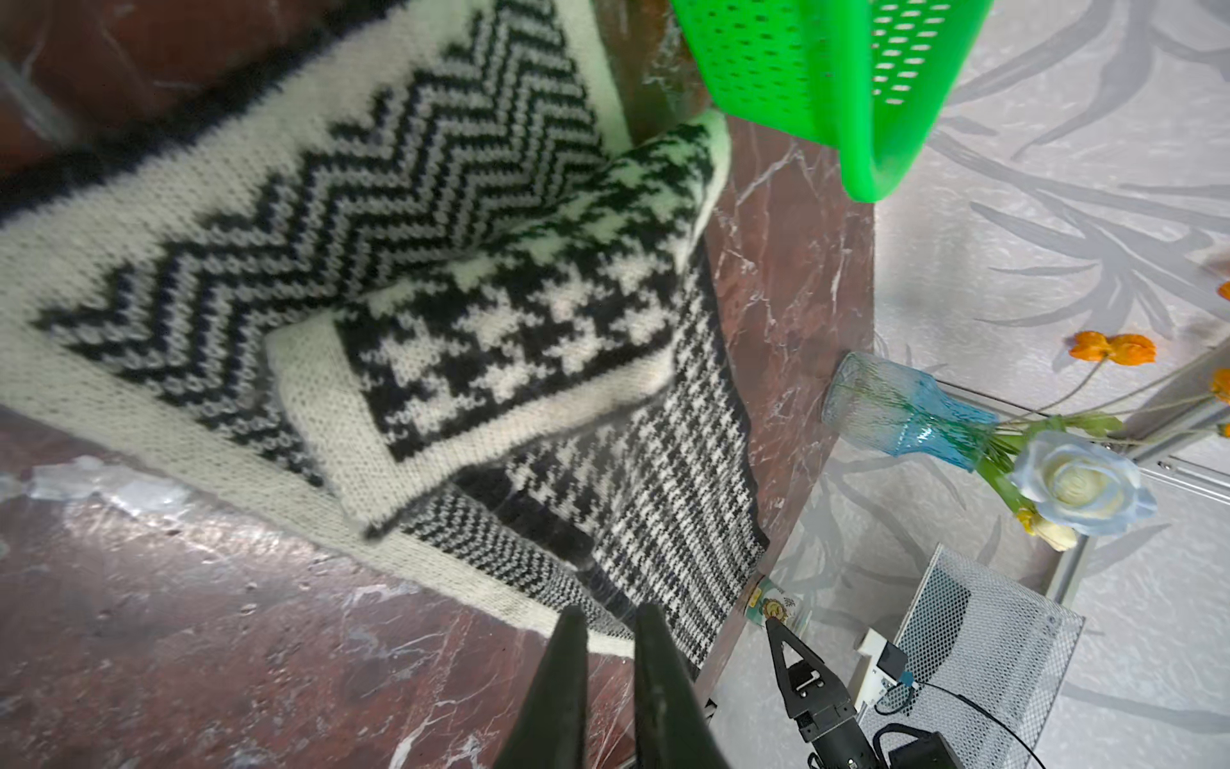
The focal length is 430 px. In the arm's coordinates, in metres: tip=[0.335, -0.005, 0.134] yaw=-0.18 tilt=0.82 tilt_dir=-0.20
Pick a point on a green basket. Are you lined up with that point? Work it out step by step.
Green basket: at (839, 73)
Going straight down, the gripper lands at: (451, 478)
Offset right in the image ≈ 0.131 m
Offset up in the image ≈ 0.107 m
Image right, in the arm's axes = (cos(yaw), sin(yaw)) = (cos(-0.18), sin(-0.18)) = (0.984, -0.179)
Image up, in the arm's axes = (-sin(yaw), cos(yaw)) = (0.179, 0.984)
Move = offset right · image right + offset up · image up = 0.131 · (0.984, -0.179) + 0.107 · (0.179, 0.984) = (0.148, 0.082) m
New position = tip + move = (0.335, -0.005) + (0.148, 0.082) = (0.483, 0.077) m
Length of the move = √(0.148² + 0.082²) = 0.169 m
Lined up (within 0.02 m)? 0.169 ≥ 0.02, so no
